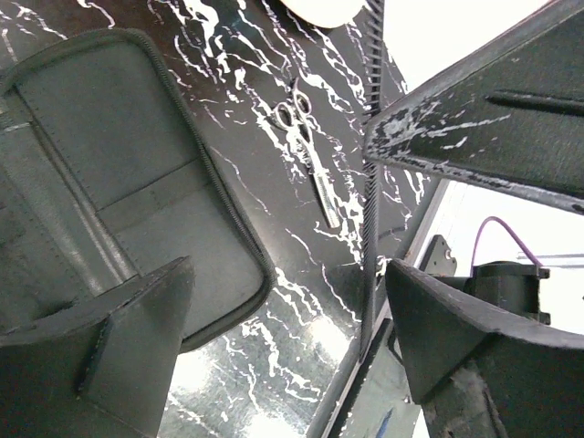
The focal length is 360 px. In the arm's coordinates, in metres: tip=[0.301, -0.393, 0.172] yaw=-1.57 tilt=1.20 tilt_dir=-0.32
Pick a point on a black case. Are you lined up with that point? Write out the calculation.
Black case: at (114, 192)
Going straight down, the gripper lands at: (158, 280)
Gap right in the picture ≈ -0.040 m
Gap up in the picture ≈ 0.057 m
Picture right, in the arm's axes = (cos(yaw), sin(yaw)) = (cos(-1.57), sin(-1.57)) = (0.001, -1.000)
Picture up, in the arm's axes = (-sin(yaw), cos(yaw)) = (1.000, 0.001)
Move = gap right · picture right + gap up · picture up = -0.040 · (0.001, -1.000) + 0.057 · (1.000, 0.001) = (0.057, 0.040) m
New position = tip + move = (0.301, -0.393) + (0.057, 0.040) = (0.358, -0.353) m
Length of the move = √(0.057² + 0.040²) = 0.070 m
Lined up (within 0.02 m)? 0.070 ≥ 0.02, so no
